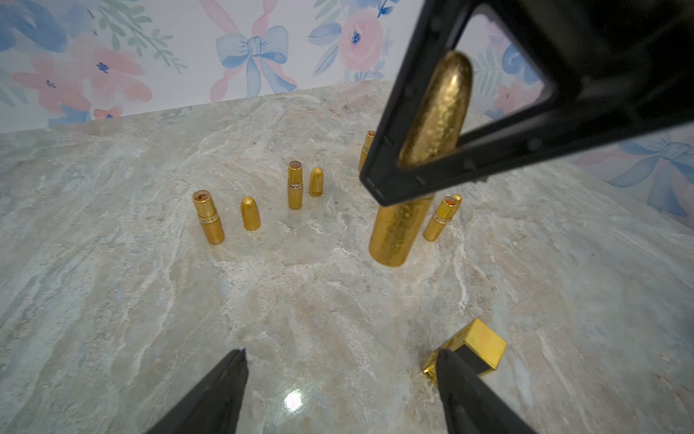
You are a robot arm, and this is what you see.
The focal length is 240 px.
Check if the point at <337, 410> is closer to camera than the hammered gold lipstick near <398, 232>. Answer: No.
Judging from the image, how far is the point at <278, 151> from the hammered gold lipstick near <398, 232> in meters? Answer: 0.344m.
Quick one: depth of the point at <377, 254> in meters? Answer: 0.107m.
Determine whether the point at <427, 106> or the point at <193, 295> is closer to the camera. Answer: The point at <427, 106>.
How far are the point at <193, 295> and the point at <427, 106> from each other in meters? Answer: 0.250m.
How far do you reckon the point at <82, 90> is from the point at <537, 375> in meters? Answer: 0.679m.
